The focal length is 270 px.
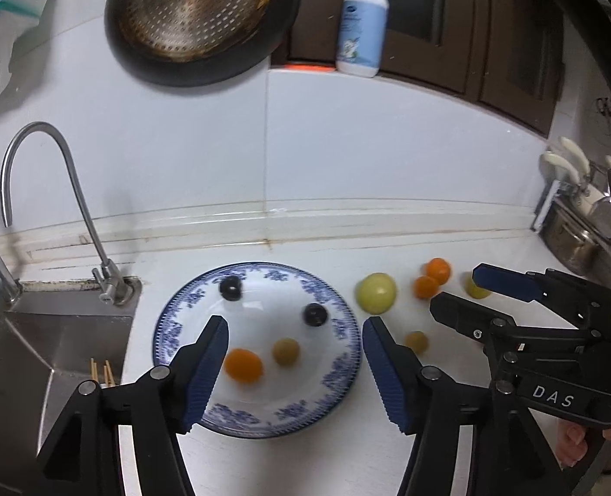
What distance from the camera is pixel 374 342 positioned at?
0.337ft

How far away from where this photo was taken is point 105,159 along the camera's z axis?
10.75 inches

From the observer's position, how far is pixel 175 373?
7.2cm

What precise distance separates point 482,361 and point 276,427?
255mm

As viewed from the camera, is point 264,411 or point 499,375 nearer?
point 499,375

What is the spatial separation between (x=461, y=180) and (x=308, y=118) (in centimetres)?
30.7

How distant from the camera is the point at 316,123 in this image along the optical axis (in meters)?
0.32

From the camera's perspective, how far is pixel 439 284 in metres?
0.35

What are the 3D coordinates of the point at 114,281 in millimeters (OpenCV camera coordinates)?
(-245, 43, 278)

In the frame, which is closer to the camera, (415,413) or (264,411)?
(415,413)

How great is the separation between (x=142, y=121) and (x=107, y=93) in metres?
0.07

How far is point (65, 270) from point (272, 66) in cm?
44.3

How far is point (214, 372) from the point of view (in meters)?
0.09

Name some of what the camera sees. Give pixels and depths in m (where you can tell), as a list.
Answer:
- dark pan [198,14]
- pump bottle [362,23]
- plate [344,331]: 0.275 m
- small yellow-brown fruit [285,352]: 0.239 m
- white bench [277,479]: 0.156 m
- orange fruit [245,365]: 0.217 m

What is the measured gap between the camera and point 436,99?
1.048 feet

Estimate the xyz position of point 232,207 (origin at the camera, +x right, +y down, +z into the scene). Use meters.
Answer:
(-0.104, -0.059, 0.370)

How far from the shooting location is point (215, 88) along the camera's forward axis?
26.3 centimetres

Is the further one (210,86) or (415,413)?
(210,86)
